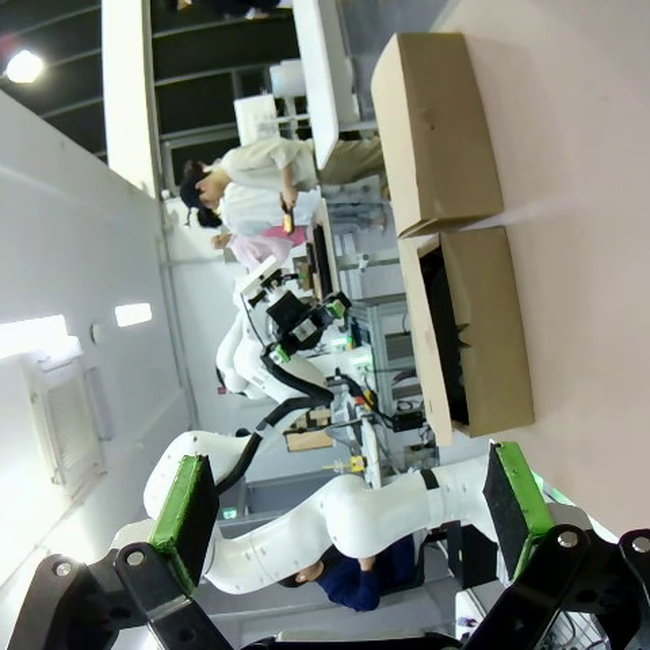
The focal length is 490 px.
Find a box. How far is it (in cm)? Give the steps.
Location: (469, 341)
Opposite edges: (451, 232), (483, 434)
Size in the image = sqrt((483 - 451)^2 + (434 - 232)^2) = 205 px
Actual size: about 24.3 cm
Depth = focal length * actual size / size in the image = 490 * 24.3 / 205 = 58.1 cm
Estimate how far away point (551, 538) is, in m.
0.093
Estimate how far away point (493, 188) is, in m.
0.543
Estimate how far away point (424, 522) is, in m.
0.842
